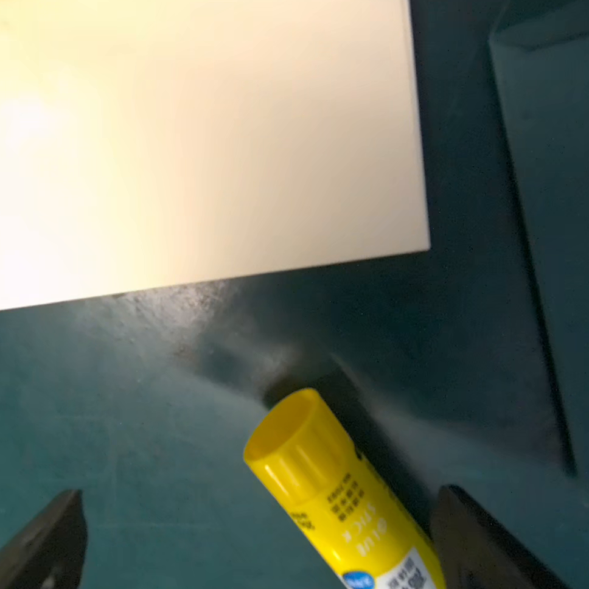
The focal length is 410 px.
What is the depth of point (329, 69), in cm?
9.5
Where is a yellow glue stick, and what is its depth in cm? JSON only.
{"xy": [303, 459], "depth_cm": 10.6}
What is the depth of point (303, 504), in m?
0.108
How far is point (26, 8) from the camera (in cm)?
10.5
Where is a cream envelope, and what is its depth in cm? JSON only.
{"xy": [80, 119], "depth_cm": 11.1}
